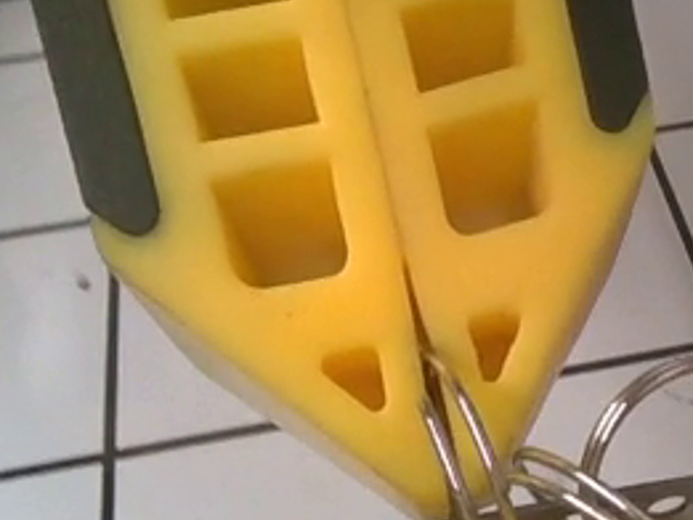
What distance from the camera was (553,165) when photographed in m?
0.092

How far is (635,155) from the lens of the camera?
0.092m

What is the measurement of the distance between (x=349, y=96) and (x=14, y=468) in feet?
0.916

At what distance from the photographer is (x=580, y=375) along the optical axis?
1.089 feet

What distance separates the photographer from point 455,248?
0.092 metres

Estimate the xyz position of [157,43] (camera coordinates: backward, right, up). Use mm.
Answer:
(-93, -16, 18)

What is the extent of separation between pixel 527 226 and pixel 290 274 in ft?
0.083

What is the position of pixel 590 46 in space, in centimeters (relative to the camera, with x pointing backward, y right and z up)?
(-9.2, 2.2, 1.9)

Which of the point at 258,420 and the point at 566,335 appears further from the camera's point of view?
the point at 258,420

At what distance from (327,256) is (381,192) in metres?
0.013

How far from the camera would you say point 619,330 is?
1.115 ft

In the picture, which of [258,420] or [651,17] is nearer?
[258,420]

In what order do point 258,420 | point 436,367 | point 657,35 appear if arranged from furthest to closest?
point 657,35
point 258,420
point 436,367

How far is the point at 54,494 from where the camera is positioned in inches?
13.09

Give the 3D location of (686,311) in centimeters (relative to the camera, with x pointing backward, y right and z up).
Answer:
(-34.1, 11.4, -1.7)

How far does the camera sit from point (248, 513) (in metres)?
0.319

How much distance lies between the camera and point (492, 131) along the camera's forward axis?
0.309ft

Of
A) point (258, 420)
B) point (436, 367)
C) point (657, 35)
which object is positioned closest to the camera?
point (436, 367)

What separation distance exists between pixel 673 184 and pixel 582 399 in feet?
0.326

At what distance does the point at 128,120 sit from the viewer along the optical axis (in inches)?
3.65

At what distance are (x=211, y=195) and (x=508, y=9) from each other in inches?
1.23

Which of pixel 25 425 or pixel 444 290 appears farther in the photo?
pixel 25 425

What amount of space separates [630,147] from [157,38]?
0.138 feet
